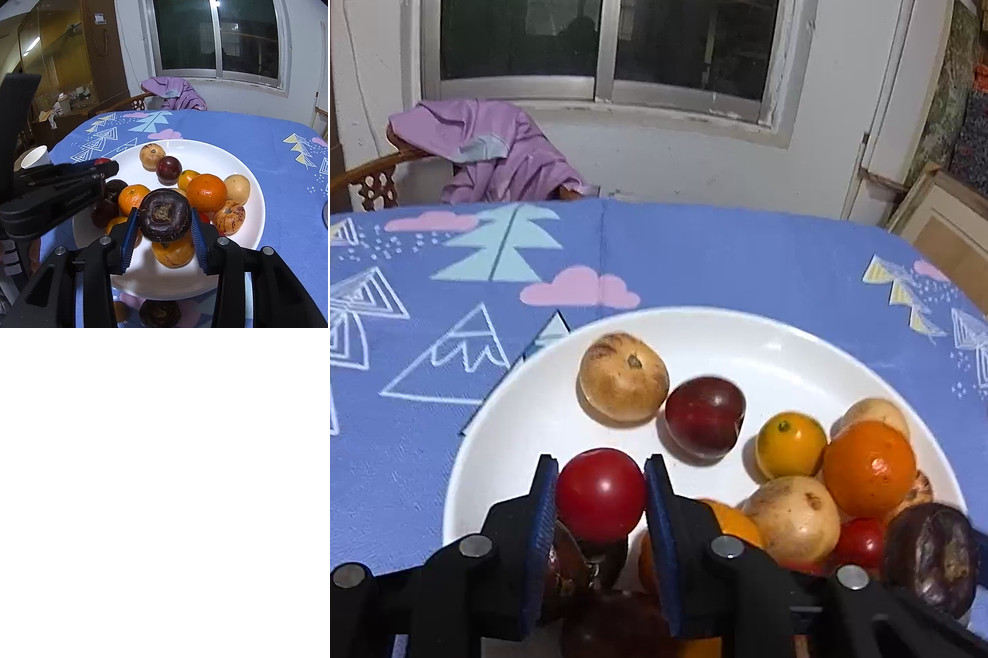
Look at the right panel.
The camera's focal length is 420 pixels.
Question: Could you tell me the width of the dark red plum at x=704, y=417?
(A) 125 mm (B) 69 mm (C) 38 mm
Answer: (C) 38 mm

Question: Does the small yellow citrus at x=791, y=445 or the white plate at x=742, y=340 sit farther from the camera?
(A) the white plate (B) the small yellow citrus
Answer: (A) the white plate

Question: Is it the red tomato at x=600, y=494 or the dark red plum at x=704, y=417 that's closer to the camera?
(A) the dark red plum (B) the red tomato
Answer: (B) the red tomato

